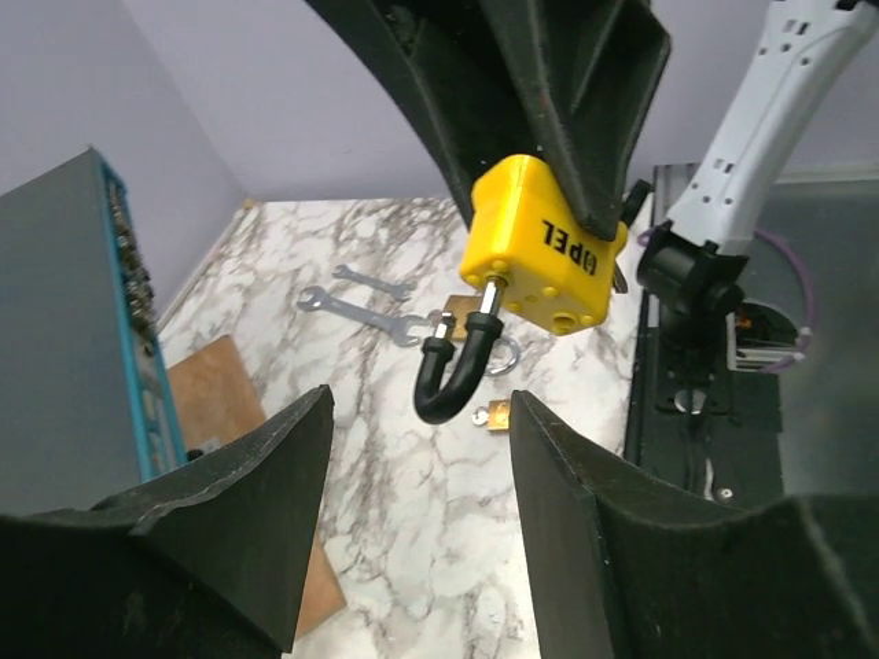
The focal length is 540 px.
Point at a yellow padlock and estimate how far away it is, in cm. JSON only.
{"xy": [526, 240], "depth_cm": 14.5}
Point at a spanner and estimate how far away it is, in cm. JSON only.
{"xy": [316, 298], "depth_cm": 79.5}
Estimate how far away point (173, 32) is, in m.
0.800
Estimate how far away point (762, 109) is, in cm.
41.2
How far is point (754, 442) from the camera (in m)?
0.500
